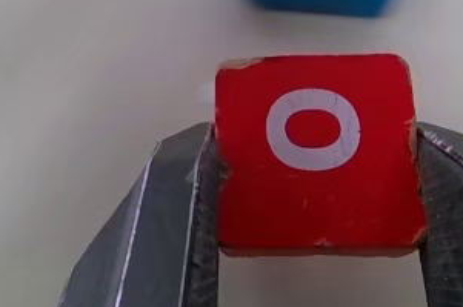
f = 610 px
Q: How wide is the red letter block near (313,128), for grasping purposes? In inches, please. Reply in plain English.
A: The real width of the red letter block near (313,128) is roughly 1.2 inches.
